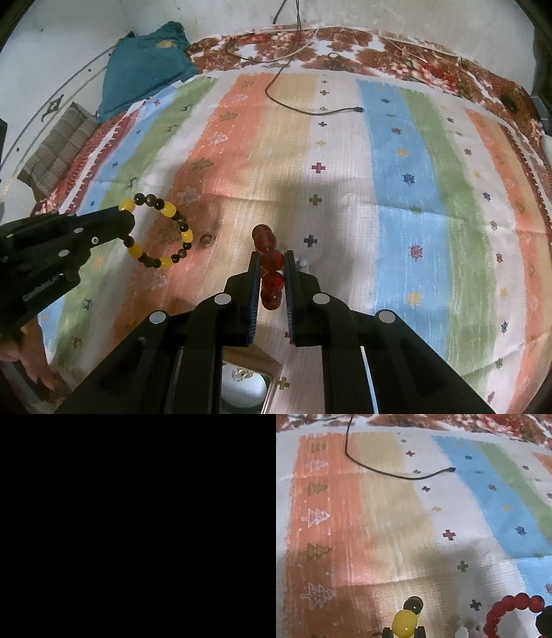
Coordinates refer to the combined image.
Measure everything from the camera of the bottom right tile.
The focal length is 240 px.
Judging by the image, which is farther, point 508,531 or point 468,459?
point 468,459

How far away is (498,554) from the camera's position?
0.351m

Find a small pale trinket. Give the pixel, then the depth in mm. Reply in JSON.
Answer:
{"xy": [464, 635], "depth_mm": 255}

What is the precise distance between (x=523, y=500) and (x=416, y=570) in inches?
12.25

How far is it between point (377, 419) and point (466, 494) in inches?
13.70

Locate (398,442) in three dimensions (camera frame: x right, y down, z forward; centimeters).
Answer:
(-3.3, -19.4, 53.7)

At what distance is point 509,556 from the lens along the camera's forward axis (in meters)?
0.353

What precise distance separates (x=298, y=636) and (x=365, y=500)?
0.767 feet

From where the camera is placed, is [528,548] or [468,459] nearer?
[528,548]

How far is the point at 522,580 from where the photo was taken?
0.327 m

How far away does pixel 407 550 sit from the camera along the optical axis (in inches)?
12.93

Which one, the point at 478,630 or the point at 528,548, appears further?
the point at 528,548

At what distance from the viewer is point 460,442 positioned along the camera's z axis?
60.6cm

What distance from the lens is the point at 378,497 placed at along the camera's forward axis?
39.5cm

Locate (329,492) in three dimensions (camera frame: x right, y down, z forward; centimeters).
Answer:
(-13.7, -6.0, 38.3)

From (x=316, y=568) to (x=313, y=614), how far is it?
0.063 meters

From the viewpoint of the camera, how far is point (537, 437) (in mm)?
796

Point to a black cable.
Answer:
(406, 478)

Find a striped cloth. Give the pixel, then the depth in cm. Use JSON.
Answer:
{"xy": [328, 521], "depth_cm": 33.9}

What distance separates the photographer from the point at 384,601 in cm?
27.1
